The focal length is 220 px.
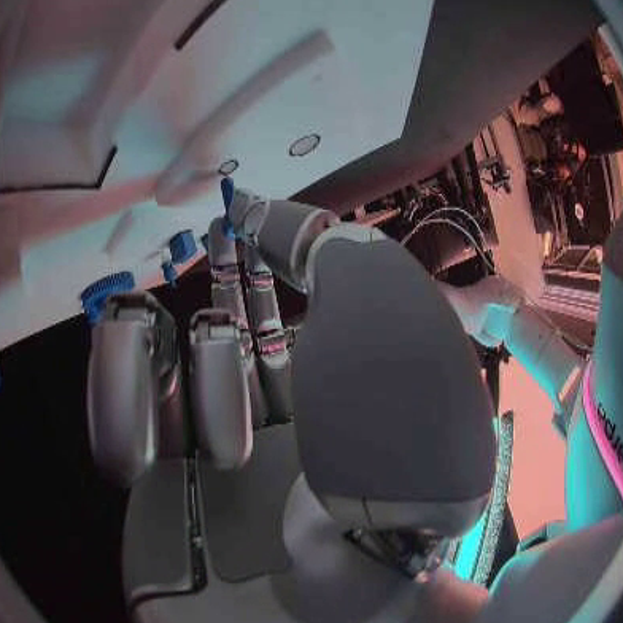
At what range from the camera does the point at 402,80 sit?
0.308 feet

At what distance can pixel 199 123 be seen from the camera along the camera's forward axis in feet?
0.227

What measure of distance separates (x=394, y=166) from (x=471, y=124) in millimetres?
129

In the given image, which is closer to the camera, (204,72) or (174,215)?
(204,72)

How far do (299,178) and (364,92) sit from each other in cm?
9.9

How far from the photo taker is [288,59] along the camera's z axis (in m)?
0.059

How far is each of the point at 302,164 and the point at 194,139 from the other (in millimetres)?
98

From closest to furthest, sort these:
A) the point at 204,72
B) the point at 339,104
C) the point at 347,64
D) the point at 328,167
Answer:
1. the point at 204,72
2. the point at 347,64
3. the point at 339,104
4. the point at 328,167

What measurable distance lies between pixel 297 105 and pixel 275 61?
0.095 feet

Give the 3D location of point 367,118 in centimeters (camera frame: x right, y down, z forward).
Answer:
(4.2, -11.2, 12.8)

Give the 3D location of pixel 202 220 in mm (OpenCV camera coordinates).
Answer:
(-90, -60, 156)

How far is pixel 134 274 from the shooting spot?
18.6 cm

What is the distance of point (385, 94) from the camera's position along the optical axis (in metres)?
0.105

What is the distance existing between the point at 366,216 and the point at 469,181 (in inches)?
39.60

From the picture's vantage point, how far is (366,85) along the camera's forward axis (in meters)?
0.090

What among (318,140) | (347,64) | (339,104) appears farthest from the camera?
(318,140)

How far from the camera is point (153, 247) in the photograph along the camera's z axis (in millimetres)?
150

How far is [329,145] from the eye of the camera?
0.480 ft

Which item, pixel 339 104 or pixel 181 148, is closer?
pixel 181 148

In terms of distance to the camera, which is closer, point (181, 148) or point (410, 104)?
point (181, 148)

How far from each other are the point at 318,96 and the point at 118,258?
0.178m

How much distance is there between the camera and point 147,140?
60 millimetres

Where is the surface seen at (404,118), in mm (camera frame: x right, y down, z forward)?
(82, -133, 145)
